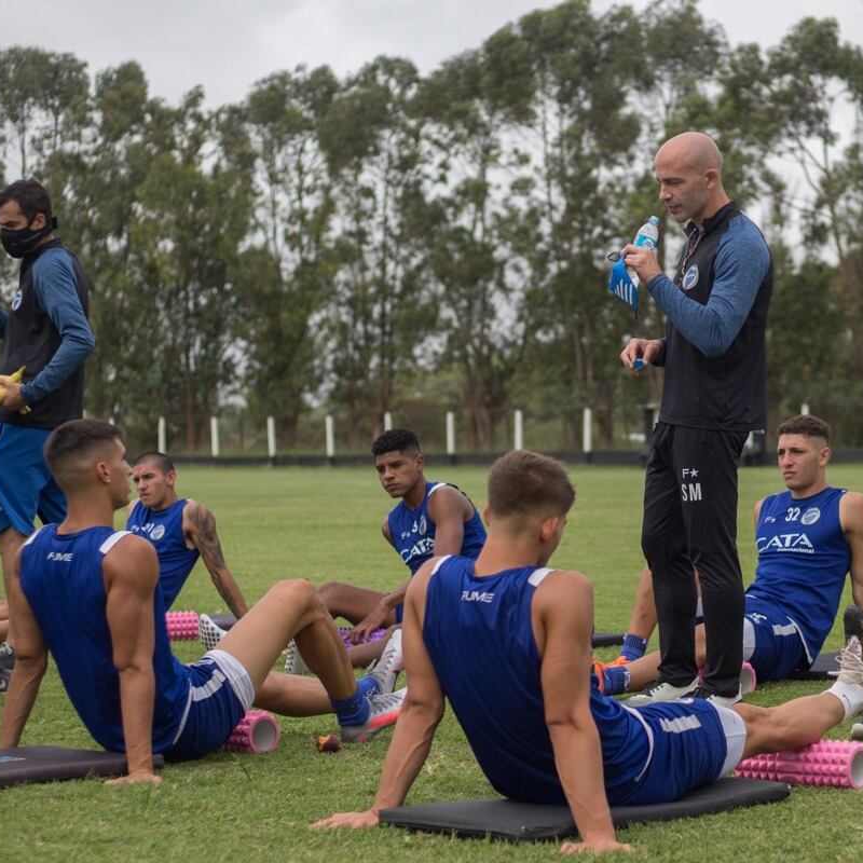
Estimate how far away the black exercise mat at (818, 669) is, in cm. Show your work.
Opposite edges: (791, 674), (838, 670)
Real size: about 24.6 cm
Size in the image = sqrt((838 - 791)^2 + (674 - 670)^2) = 47 px
Focal length: about 1600 px
Depth = focal length * real size / size in the image = 1600 * 24.6 / 47 = 837.4 cm
